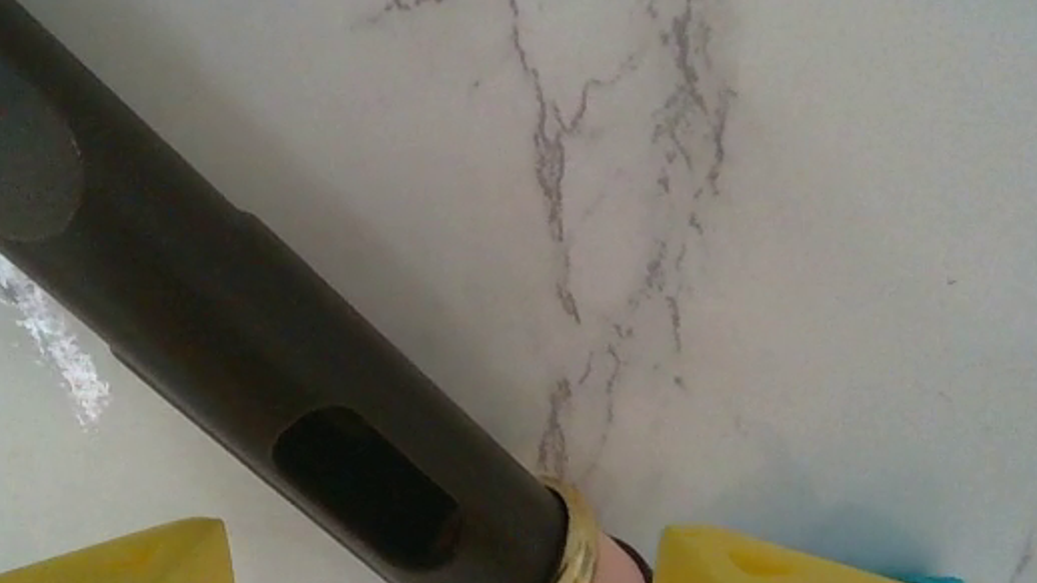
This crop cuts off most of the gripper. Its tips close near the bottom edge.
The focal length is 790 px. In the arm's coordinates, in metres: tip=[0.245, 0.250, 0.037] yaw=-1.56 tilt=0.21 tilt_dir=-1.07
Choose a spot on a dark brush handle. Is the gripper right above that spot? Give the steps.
Dark brush handle: pixel (203, 289)
Spot straight below the gripper: (440, 543)
Offset right in the image ≈ -0.025 m
Offset up in the image ≈ 0.033 m
Image right, in the arm's axes = (cos(yaw), sin(yaw)) = (cos(-1.56), sin(-1.56)) = (0.011, -1.000)
Image up, in the arm's axes = (-sin(yaw), cos(yaw)) = (1.000, 0.011)
Move = offset right * image right + offset up * image up = -0.025 * (0.011, -1.000) + 0.033 * (1.000, 0.011) = (0.033, 0.025) m
Goal = tip + move = (0.245, 0.250) + (0.033, 0.025) = (0.278, 0.275) m
Distance to move = sqrt(0.033^2 + 0.025^2) = 0.041 m
Lined up (within 0.02 m)? 0.041 >= 0.02, so no
